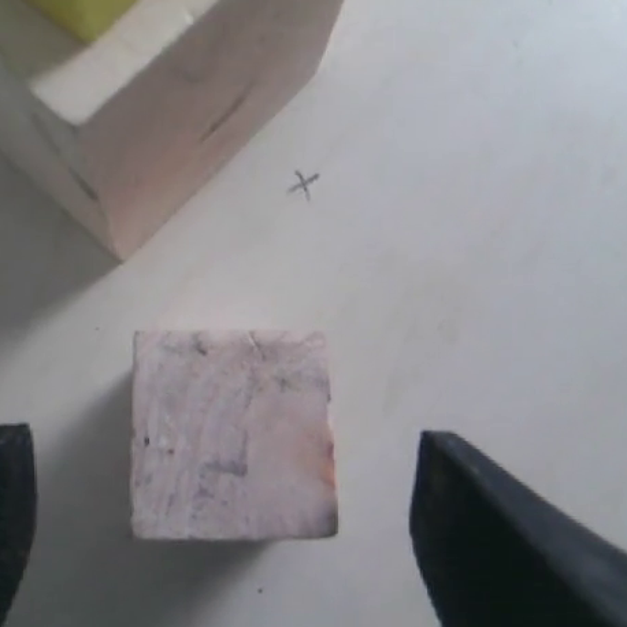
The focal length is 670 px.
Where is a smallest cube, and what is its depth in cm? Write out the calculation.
Pixel: (232, 418)
Opposite edges: (234, 331), (234, 540)
Size in the image = 540 − 331 = 209 px
Actual size ≈ 3.9 cm
Depth = focal length × actual size ÷ size in the image = 670 × 3.9 ÷ 209 = 12.5 cm
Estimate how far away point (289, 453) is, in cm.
12.7
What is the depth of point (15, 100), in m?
0.113
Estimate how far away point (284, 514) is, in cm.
12.5
